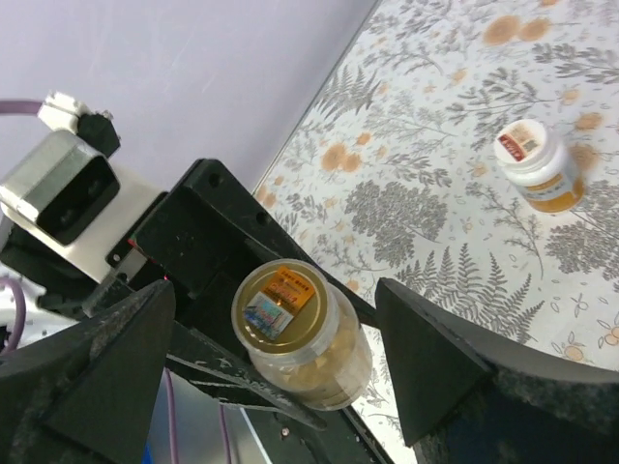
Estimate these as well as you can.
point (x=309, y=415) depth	19.2 centimetres
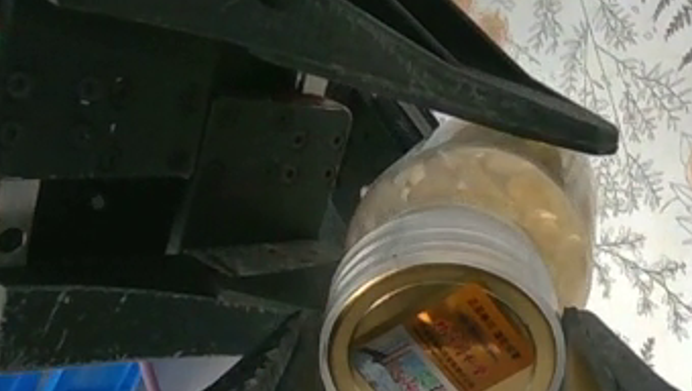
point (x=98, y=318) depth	19.4 centimetres
